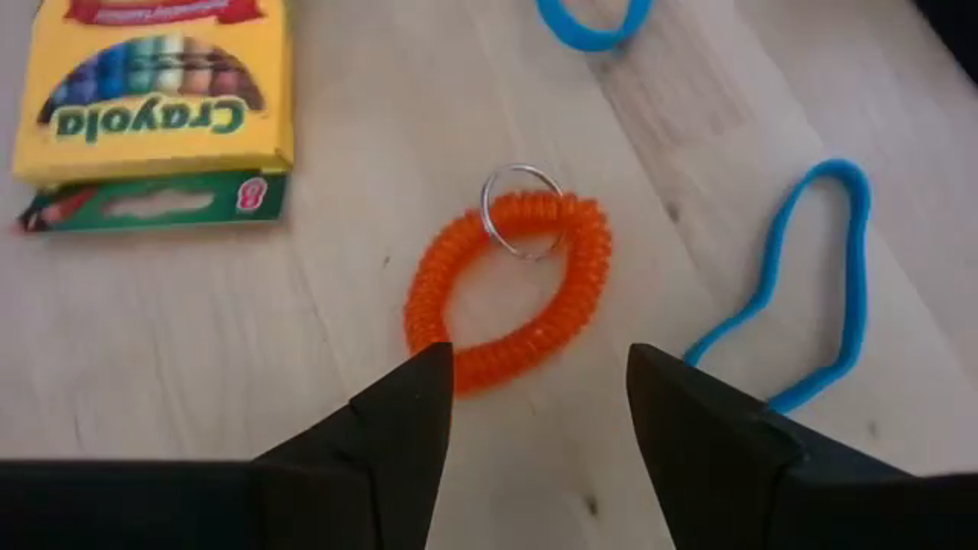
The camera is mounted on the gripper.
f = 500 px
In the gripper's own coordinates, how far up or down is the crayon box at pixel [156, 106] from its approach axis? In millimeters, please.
up by 54 mm
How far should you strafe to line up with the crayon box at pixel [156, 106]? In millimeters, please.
left by 100 mm
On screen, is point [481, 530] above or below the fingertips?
below
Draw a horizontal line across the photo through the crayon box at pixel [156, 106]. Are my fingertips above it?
no
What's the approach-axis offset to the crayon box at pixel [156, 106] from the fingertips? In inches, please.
approx. 1.6 in
